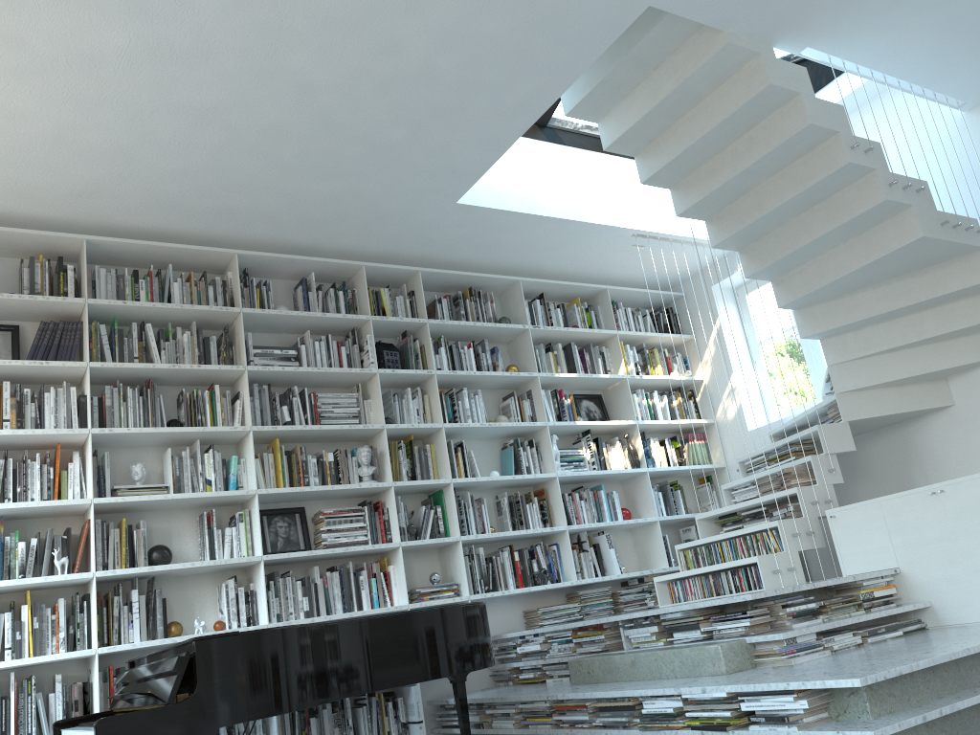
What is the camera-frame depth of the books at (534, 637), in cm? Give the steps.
Edges: (520, 638), (545, 638)
Real size parallel to the image plane: about 15.5 cm
Size in the image = 545 - 520 = 25 px
Focal length: about 850 px
Depth = focal length * real size / size in the image = 850 * 15.5 / 25 = 527.0 cm
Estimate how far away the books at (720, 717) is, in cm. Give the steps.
Edges: (685, 716), (747, 717)
Real size parallel to the image plane: about 24.3 cm
Size in the image = sqrt((747 - 685)^2 + (717 - 716)^2) = 62 px
Depth = focal length * real size / size in the image = 850 * 24.3 / 62 = 333.1 cm
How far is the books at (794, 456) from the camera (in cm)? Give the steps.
Edges: (767, 461), (815, 452)
Real size parallel to the image plane: about 31.9 cm
Size in the image = sqrt((815 - 767)^2 + (461 - 452)^2) = 49 px
Depth = focal length * real size / size in the image = 850 * 31.9 / 49 = 553.4 cm
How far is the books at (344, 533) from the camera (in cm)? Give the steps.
Edges: (314, 535), (368, 532)
Real size parallel to the image plane: about 32.6 cm
Size in the image = sqrt((368 - 314)^2 + (535 - 532)^2) = 54 px
Depth = focal length * real size / size in the image = 850 * 32.6 / 54 = 513.1 cm
